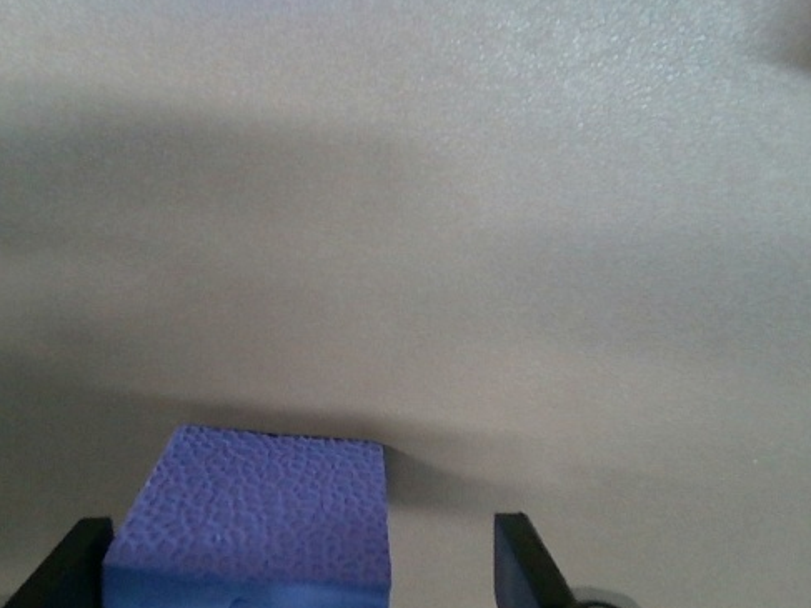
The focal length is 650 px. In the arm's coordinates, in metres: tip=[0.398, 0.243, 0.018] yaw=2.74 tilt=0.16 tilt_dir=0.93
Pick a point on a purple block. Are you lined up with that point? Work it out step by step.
Purple block: at (247, 565)
Going straight down, the gripper lands at: (306, 523)
Gap right in the image ≈ -0.009 m
Gap up in the image ≈ 0.011 m, after correcting for the viewing angle (in raw pixels, the point is below the landing spot)
Image right, in the arm's axes = (cos(yaw), sin(yaw)) = (cos(2.74), sin(2.74)) = (-0.920, 0.391)
Image up, in the arm's axes = (-sin(yaw), cos(yaw)) = (-0.391, -0.920)
Move = gap right × image right + gap up × image up = -0.009 × (-0.920, 0.391) + 0.011 × (-0.391, -0.920) = (0.004, -0.014) m
New position = tip + move = (0.398, 0.243) + (0.004, -0.014) = (0.402, 0.229) m
Length of the move = √(0.004² + (-0.014)²) = 0.015 m
Lined up (within 0.02 m)? 0.015 < 0.02, so yes
